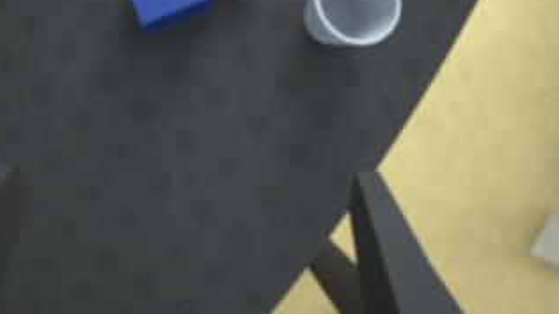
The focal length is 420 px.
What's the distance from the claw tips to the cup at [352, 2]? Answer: 323 mm
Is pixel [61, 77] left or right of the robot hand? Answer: left
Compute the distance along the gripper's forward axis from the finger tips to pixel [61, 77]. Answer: 235 mm
